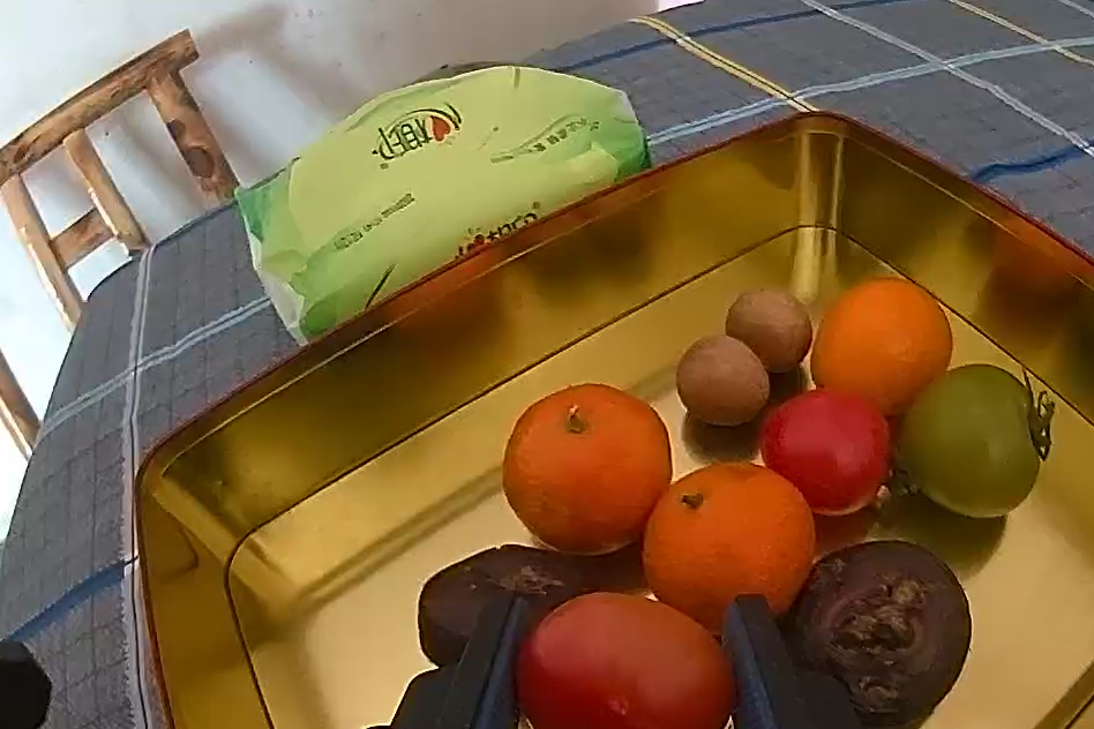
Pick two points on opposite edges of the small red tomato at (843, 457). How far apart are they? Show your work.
Physical size ~ 3.1 cm
Opposite edges: (785, 403), (879, 491)
Size in the image = sqrt((879 - 785)**2 + (491 - 403)**2) = 129 px
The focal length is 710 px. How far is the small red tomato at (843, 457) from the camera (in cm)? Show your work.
Distance from the camera = focal length * physical size / size in the image = 710 * 3.1 / 129 = 17.1 cm
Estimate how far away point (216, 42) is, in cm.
66.1
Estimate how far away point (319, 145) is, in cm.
20.5
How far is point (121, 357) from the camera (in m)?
0.266
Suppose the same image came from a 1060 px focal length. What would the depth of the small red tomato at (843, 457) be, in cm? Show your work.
Distance from the camera = focal length * physical size / size in the image = 1060 * 3.1 / 129 = 25.5 cm
